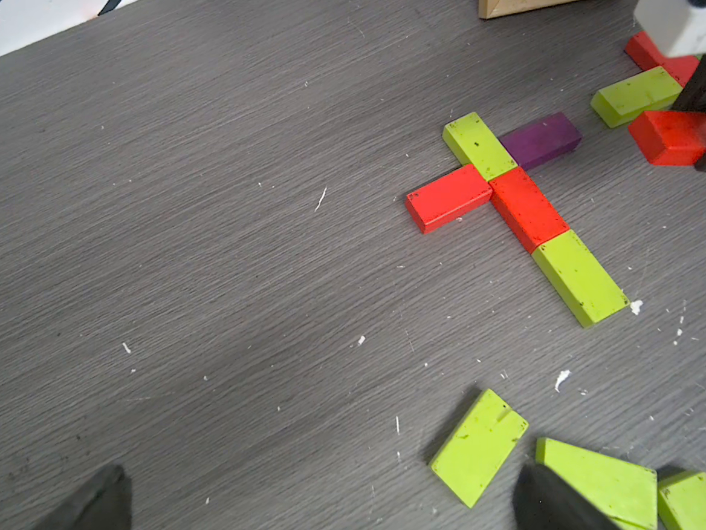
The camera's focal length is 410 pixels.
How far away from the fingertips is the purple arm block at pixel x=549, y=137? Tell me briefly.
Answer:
My estimate: 32.7 cm.
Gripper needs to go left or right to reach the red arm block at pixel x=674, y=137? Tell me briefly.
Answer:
Looks like right.
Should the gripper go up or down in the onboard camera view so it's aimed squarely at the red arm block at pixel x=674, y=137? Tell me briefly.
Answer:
In the picture, up.
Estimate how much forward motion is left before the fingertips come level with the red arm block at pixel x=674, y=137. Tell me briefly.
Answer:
Roughly 16.4 cm.
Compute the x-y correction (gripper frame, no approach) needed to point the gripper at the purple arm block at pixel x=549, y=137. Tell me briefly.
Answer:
Go 18.5 cm right and 2.4 cm up.
